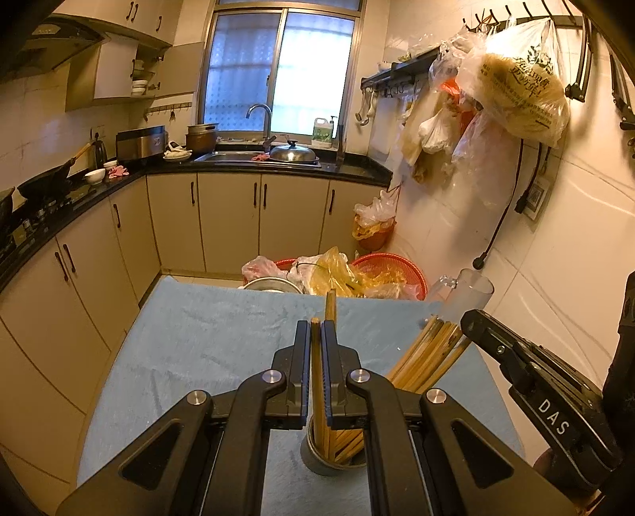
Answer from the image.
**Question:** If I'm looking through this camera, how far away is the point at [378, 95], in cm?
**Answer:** 133.3 cm.

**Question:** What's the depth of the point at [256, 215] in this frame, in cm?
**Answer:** 133.6 cm.

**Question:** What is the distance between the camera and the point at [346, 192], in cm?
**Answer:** 129.3 cm.

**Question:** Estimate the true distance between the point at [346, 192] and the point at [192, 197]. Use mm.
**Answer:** 873 mm.

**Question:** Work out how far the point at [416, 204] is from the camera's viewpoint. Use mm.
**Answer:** 992 mm.

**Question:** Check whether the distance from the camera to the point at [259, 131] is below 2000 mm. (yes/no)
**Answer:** Yes.

